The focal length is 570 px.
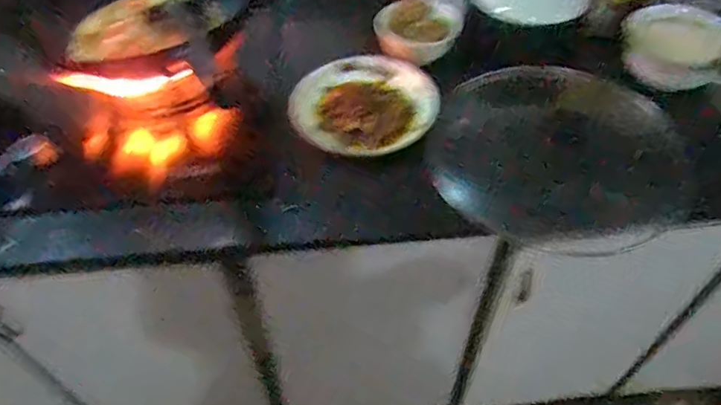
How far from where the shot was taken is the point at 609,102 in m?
0.832

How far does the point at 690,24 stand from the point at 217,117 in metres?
0.700

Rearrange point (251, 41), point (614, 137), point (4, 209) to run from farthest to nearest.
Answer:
point (251, 41) > point (614, 137) > point (4, 209)

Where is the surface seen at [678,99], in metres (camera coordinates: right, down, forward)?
(0.456, -0.148, 0.826)

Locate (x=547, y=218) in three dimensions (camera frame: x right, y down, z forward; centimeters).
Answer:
(26.1, 2.2, 79.9)

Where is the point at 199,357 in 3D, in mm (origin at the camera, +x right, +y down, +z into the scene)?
(-291, 281, 1019)

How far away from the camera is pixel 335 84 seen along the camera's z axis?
0.825 meters

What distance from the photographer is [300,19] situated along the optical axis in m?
0.981

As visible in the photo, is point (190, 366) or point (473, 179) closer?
point (473, 179)

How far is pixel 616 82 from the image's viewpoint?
2.742ft

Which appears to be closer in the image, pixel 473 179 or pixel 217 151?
pixel 473 179

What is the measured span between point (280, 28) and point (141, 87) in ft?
0.931

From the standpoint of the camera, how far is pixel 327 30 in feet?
3.293

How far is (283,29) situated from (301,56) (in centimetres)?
5.6

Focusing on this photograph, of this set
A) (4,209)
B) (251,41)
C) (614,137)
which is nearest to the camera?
(4,209)

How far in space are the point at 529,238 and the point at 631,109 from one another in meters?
0.241

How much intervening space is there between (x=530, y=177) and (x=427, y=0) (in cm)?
33.4

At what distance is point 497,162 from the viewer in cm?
79.7

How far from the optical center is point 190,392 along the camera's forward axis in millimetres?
1032

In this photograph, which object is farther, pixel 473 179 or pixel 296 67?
pixel 296 67

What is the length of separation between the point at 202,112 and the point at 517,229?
19.46 inches

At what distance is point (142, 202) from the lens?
86.3 centimetres

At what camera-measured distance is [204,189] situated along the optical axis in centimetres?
91.3
